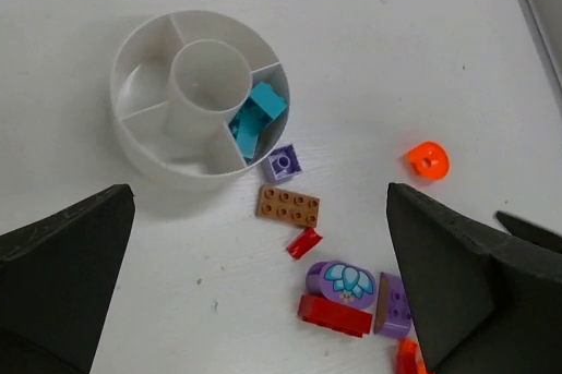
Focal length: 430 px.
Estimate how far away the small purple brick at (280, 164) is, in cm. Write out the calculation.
Actual span ≈ 3.8 cm
Edges: (263, 170), (297, 159)
Span in pixels = sqrt((297 - 263)^2 + (170 - 159)^2) = 36 px
Distance = focal length * actual span / span in pixels = 430 * 3.8 / 36 = 45.4 cm
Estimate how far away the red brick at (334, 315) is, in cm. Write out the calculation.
Actual span ≈ 7.0 cm
Edges: (299, 305), (371, 326)
Span in pixels = sqrt((371 - 299)^2 + (326 - 305)^2) = 75 px
Distance = focal length * actual span / span in pixels = 430 * 7.0 / 75 = 40.1 cm
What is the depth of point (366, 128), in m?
0.505
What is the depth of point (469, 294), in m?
0.088
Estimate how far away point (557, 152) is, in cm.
60.3
